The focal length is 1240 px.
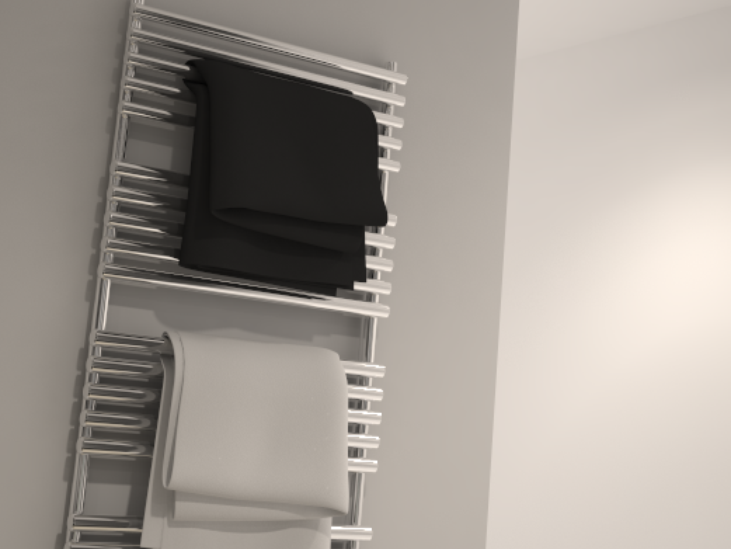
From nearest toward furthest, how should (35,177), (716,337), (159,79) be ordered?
(35,177), (159,79), (716,337)

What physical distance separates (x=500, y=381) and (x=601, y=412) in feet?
1.42

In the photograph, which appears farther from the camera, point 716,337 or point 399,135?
point 716,337

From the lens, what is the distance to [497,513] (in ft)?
12.9

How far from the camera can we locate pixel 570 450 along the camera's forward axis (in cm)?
372

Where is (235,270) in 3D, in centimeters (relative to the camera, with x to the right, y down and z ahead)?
(-18, -1, 171)

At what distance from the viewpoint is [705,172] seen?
11.3 ft

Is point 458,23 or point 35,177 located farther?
point 458,23

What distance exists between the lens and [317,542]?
5.78 ft

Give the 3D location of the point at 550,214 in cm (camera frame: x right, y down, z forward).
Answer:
(57, -19, 390)

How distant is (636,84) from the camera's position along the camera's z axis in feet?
12.1

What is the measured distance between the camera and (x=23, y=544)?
1594 mm

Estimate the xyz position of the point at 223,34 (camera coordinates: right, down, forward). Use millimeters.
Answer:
(-201, -341, 1741)

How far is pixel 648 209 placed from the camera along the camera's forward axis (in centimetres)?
358

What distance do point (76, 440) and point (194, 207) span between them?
0.34 meters

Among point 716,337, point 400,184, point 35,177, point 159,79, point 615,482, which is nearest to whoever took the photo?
point 35,177

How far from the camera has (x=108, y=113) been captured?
168 cm

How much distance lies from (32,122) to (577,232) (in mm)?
2435

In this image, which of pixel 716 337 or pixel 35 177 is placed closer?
pixel 35 177

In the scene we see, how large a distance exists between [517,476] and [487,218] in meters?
1.96

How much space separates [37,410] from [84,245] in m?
0.23

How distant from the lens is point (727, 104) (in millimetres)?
3404

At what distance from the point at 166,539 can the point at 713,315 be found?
6.88ft
